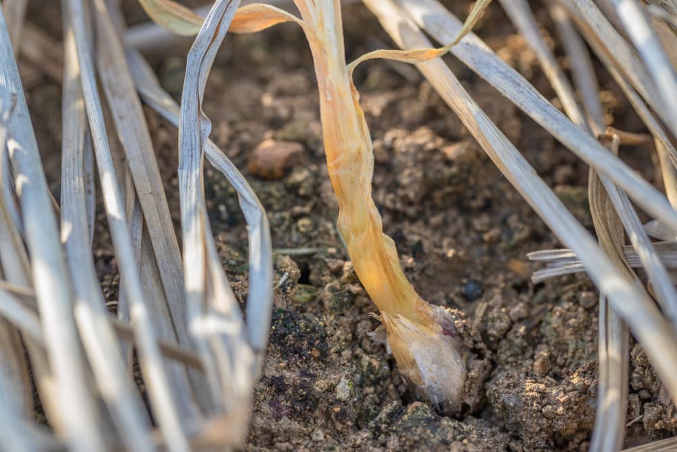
Actual length of the pebble at (273, 158), please. [metres] A rough figure will do.
About 0.02 meters, I think.

Along whichever side is longest, how long is the papery bulb skin at (435, 356)? [metres] A rough figure will do.
I'd say 0.04 meters.

How wide is the papery bulb skin at (435, 356) from the gripper's point of view? [metres] A rough figure will do.
It measures about 0.02 meters.

Which of the pebble at (273, 158) and the papery bulb skin at (435, 356) is at the greater distance from the camera?
My answer is the pebble.

What depth would a depth sensor at the camera report for the brown dry grass blade at (199, 237)? [metres] A rough figure will do.
Roughly 0.26 meters.

